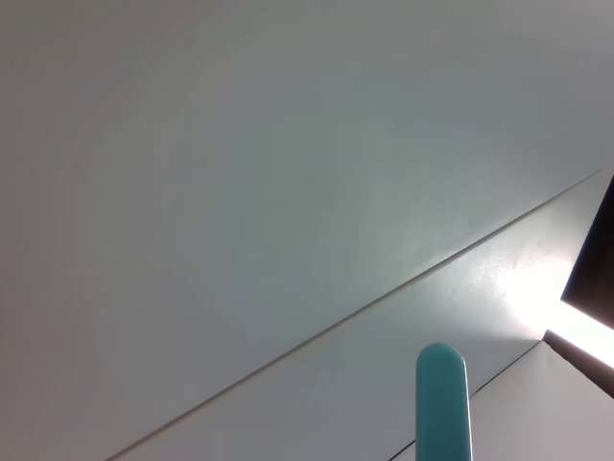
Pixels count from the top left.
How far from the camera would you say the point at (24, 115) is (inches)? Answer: 12.0 inches
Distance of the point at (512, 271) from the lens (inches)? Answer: 34.5 inches
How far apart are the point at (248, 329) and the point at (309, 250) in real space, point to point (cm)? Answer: 8.8 centimetres
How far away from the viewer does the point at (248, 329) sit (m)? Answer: 0.513 metres
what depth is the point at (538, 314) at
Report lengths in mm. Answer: 1082 millimetres
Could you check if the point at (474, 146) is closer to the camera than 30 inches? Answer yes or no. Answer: yes
